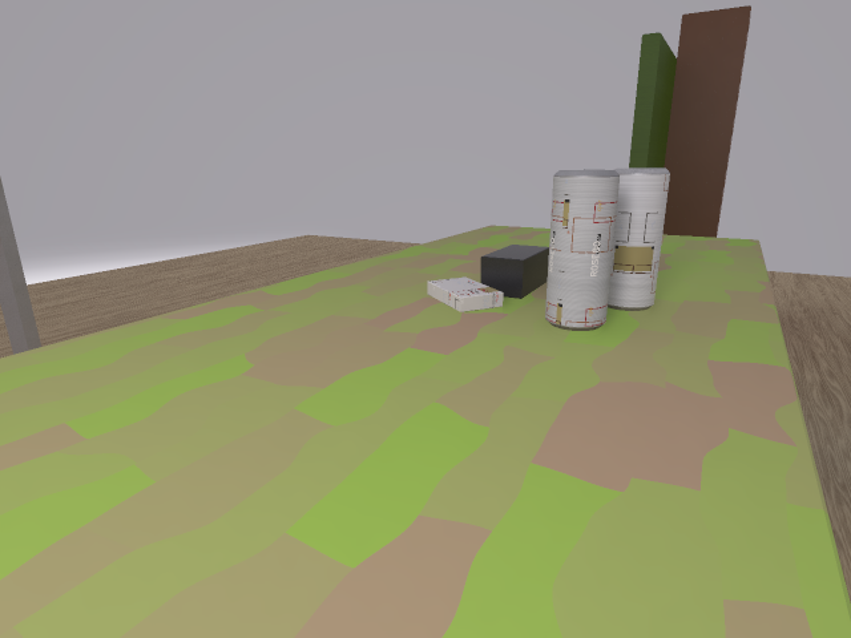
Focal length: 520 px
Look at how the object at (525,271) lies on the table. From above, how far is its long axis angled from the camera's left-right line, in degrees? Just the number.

60

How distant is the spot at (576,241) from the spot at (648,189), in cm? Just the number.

10

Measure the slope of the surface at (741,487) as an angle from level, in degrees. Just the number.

0

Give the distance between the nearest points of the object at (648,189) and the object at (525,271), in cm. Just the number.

7

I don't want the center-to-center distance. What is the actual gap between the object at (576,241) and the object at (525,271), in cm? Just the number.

7

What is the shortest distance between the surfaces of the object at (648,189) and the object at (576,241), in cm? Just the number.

4

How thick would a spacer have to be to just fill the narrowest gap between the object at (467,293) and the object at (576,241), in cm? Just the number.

5

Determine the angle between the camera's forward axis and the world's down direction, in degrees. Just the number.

73

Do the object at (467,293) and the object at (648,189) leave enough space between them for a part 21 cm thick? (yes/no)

no

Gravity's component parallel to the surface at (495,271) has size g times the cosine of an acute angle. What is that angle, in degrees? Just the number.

0

